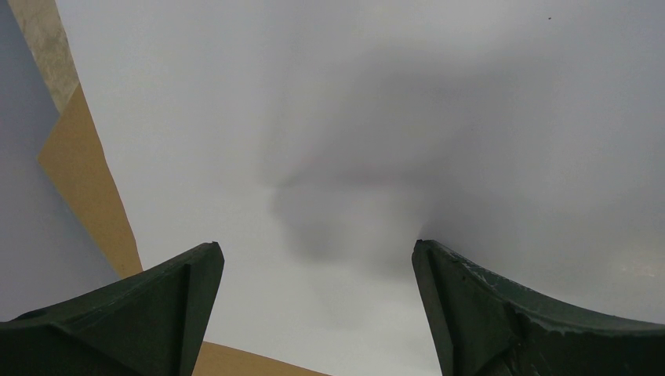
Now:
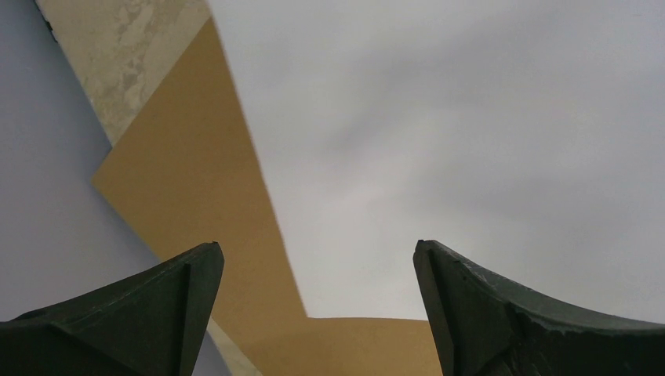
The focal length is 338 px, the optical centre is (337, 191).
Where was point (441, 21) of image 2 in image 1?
out of view
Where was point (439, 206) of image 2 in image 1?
hidden
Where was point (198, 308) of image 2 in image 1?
on the gripper
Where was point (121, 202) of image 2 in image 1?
[72, 192]
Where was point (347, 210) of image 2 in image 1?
[351, 272]
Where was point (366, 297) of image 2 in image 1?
out of view
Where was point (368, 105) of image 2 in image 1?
[406, 116]
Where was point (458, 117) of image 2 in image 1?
[575, 166]
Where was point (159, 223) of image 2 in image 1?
[114, 227]
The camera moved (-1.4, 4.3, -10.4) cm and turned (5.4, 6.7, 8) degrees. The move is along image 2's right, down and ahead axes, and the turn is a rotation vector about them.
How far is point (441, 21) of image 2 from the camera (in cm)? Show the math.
In image 1: out of view, so can't triangulate
Estimated depth ~ 22.0 cm
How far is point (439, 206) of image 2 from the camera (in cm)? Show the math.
In image 1: hidden, so can't triangulate
Estimated depth ~ 25.4 cm
